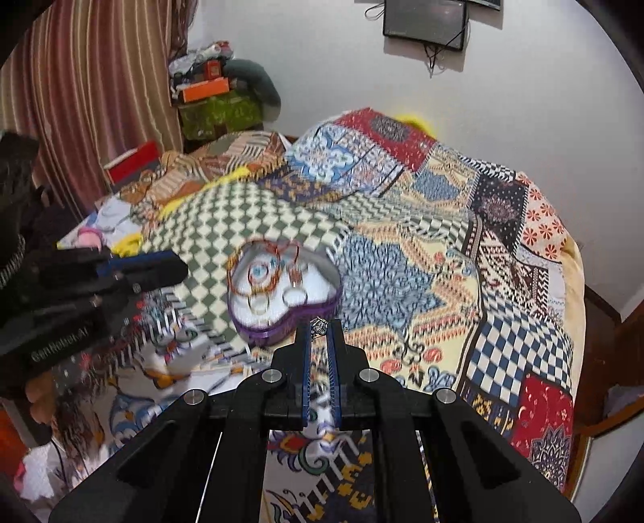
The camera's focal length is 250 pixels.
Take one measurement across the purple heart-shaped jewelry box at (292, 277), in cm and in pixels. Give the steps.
Real span ≈ 9.9 cm
Endpoints: (227, 309), (329, 260)
Apparent span = √((329 - 227)² + (309 - 260)²) = 113 px
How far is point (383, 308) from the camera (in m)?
0.221
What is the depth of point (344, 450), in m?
0.126
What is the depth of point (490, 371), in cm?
17.3
